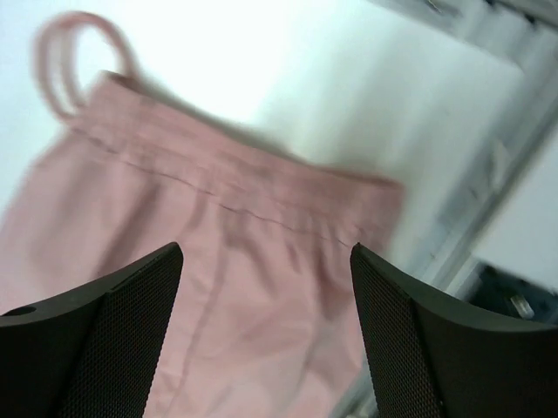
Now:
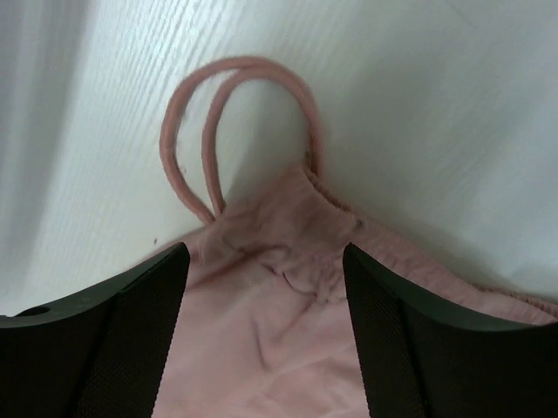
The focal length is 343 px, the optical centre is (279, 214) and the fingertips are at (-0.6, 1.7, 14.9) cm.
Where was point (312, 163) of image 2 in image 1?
[129, 74]
